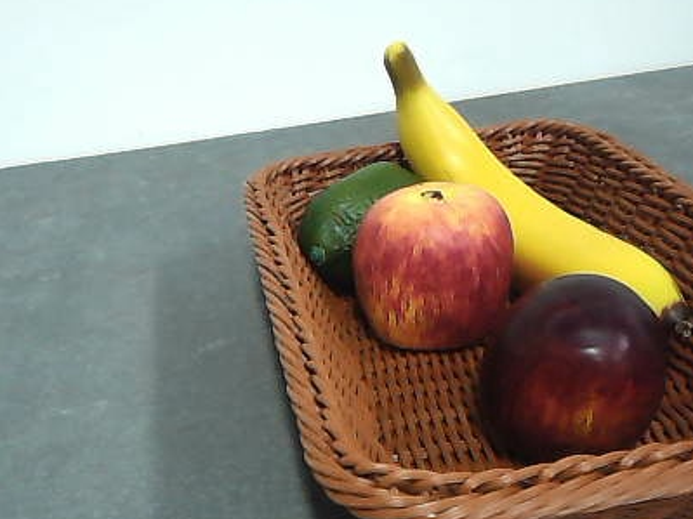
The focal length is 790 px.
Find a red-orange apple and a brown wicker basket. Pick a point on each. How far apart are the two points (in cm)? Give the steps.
Red-orange apple: pixel (433, 243), depth ≈ 32.0 cm
Brown wicker basket: pixel (398, 450), depth ≈ 30.5 cm
Gap across the image ≈ 8.4 cm
Depth gap = 32.0 − 30.5 = 1.5 cm
Straight-line distance = √(gap across the image² + depth gap²) = √(8.4² + 1.5²) = 8.5 cm
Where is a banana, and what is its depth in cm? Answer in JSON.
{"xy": [553, 242], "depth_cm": 35.1}
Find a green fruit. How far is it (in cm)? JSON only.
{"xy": [329, 224], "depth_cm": 38.5}
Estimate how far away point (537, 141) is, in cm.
44.3
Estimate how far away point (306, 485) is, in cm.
30.9
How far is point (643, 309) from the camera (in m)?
0.268
